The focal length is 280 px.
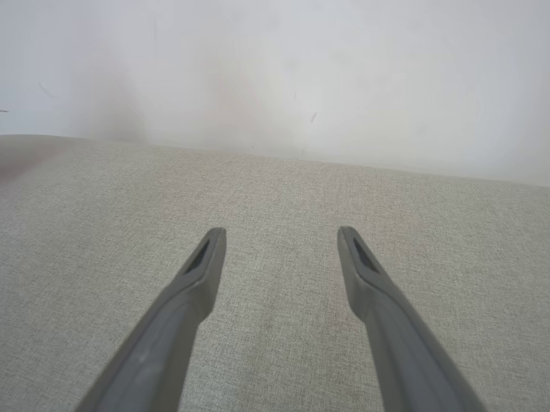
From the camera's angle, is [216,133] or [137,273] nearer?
[137,273]

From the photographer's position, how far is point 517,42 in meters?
0.334

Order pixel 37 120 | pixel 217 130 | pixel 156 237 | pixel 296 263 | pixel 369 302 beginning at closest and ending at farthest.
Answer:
pixel 369 302
pixel 296 263
pixel 156 237
pixel 217 130
pixel 37 120

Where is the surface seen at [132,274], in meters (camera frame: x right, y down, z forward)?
(-0.115, 0.056, 0.227)

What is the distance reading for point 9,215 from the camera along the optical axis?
0.294m

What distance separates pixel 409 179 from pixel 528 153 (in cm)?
25.3

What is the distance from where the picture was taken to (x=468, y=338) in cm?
17.1

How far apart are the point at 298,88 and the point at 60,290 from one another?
0.398 m

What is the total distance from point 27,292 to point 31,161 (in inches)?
9.93

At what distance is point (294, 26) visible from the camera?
0.400 m

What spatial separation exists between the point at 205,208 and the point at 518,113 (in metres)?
0.450

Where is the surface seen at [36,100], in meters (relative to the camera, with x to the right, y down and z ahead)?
(-0.497, -0.219, 0.605)

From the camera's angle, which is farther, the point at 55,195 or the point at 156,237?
the point at 55,195

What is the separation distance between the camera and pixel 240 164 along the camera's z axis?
1.200 feet

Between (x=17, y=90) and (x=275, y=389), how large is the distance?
77.7cm

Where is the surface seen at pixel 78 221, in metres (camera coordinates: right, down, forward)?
(-0.192, 0.016, 0.279)

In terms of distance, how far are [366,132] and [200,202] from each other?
11.97 inches

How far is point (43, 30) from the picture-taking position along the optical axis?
505 millimetres

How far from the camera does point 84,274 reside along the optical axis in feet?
0.754

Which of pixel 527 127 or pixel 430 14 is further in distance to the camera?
pixel 527 127

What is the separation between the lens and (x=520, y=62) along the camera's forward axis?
1.130ft

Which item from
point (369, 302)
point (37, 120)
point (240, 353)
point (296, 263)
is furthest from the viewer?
point (37, 120)

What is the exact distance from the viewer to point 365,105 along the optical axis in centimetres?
43.4
